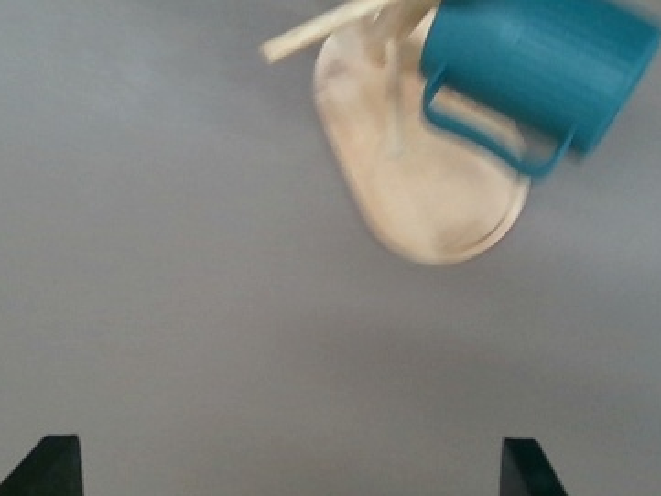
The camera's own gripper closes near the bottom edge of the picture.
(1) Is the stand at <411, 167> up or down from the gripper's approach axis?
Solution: Move the gripper up.
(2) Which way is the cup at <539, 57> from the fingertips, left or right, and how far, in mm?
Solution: Approximately 104 mm right.
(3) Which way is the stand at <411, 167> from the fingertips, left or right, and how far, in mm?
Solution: Approximately 70 mm right.
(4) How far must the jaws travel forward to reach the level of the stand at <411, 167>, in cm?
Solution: The stand at <411, 167> is 41.6 cm ahead.
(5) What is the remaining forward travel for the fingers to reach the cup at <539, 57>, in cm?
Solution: Approximately 17.4 cm.
